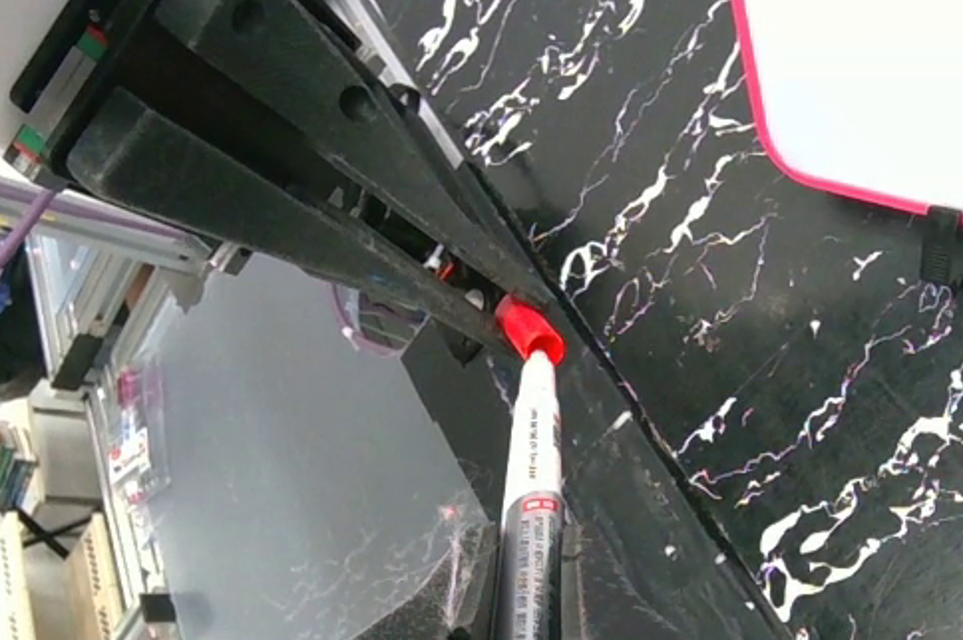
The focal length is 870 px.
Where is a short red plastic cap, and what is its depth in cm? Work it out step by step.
Location: (530, 330)
Edge pixels: (503, 299), (555, 364)
Size in pixels = √((555 - 503)² + (364 - 299)²) = 83 px
Actual size ≈ 2.4 cm
Depth = focal length · actual size / size in pixels = 870 · 2.4 / 83 = 25.2 cm
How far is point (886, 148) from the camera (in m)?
0.339
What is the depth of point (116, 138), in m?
0.172
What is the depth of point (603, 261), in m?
0.490
